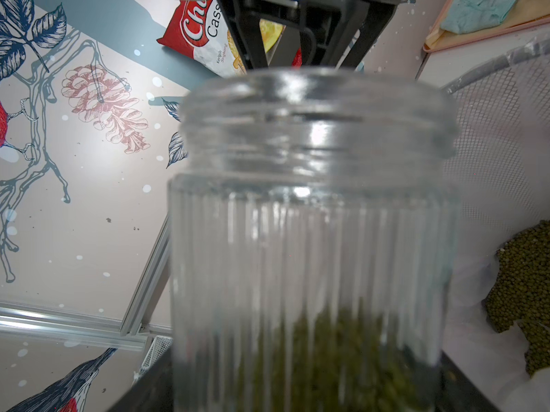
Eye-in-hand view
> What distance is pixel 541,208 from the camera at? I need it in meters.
About 0.254 m from the camera.
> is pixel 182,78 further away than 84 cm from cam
no
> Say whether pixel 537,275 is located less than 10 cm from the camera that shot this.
no
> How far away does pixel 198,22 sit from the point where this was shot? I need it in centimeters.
Close to 41.8 cm.
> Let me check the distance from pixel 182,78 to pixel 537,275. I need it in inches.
Roughly 26.0 in.
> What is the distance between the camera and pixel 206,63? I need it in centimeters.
About 44.8 cm from the camera.
